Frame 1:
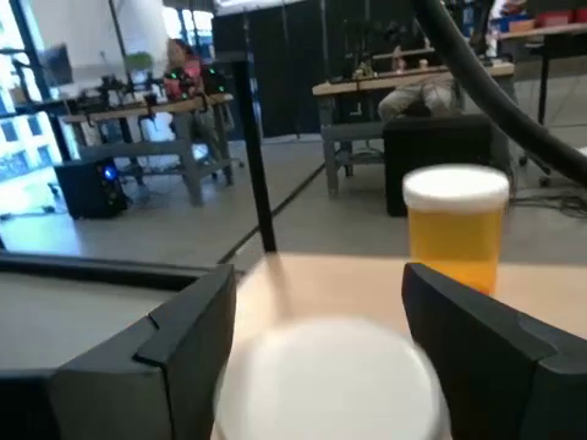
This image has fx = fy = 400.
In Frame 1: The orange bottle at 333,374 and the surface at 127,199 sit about 367 cm from each other.
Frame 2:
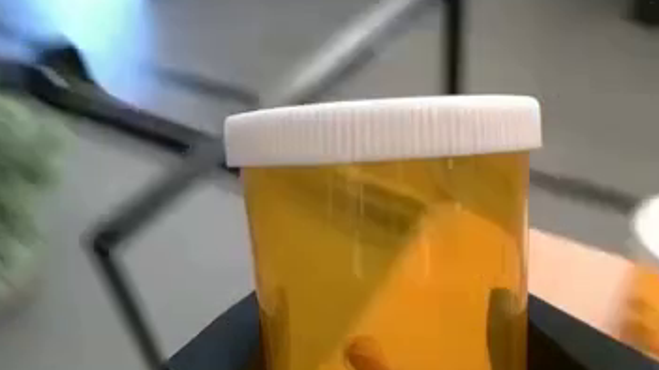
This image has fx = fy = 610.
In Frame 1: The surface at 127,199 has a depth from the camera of 345 cm.
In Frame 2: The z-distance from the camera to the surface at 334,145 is 7 cm.
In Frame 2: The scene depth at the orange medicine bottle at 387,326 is 8 cm.
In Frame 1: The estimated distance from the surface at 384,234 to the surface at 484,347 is 235 cm.
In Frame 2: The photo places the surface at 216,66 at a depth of 240 cm.
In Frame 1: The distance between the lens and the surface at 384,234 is 237 cm.
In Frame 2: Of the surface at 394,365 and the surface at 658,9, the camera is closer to the surface at 394,365.
